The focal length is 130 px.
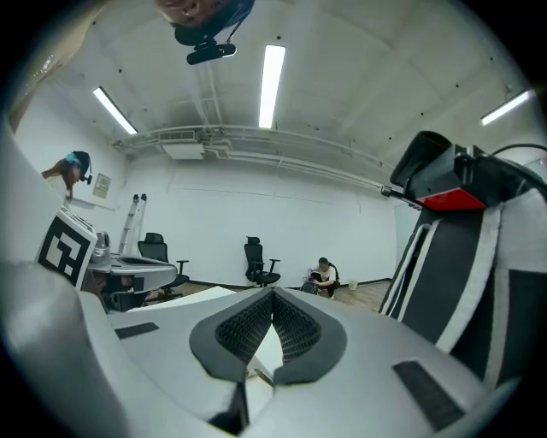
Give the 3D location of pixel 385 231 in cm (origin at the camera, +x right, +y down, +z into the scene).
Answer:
(340.7, 29.6, 315.4)

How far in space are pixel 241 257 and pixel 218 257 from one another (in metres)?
0.476

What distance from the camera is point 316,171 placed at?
2.638m

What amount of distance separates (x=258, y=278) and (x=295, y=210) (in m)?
1.610

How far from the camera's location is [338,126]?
2.292 meters

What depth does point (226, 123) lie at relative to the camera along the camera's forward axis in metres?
2.318

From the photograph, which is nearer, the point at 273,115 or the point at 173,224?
the point at 273,115

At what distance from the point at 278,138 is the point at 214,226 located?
2.267 meters

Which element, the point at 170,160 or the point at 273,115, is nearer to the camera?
the point at 273,115

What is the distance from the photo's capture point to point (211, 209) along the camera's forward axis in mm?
2536

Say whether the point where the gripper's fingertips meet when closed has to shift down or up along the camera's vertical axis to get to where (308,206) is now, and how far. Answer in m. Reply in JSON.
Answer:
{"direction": "up", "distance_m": 0.401}

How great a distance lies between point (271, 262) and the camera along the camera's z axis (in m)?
2.627

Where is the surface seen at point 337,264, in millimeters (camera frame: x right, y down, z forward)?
(1547, 1050, 2851)

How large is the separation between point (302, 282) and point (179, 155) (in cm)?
389.9

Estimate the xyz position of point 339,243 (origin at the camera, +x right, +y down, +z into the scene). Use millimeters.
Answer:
(1619, 533, 2915)

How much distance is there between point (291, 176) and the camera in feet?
9.624

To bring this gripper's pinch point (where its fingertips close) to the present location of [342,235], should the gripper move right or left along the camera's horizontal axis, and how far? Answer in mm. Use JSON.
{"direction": "right", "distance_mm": 1709}

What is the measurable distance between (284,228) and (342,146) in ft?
6.642

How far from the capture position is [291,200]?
2854 millimetres

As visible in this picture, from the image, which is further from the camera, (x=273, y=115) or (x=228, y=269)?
(x=228, y=269)

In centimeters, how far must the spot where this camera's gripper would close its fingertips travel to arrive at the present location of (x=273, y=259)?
246.5

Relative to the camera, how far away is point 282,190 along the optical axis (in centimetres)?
285.1

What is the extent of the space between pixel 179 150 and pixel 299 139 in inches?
100.48

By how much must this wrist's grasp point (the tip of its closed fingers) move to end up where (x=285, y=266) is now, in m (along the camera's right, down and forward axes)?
(0.254, 0.913, 2.563)

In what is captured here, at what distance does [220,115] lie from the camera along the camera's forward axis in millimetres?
1876
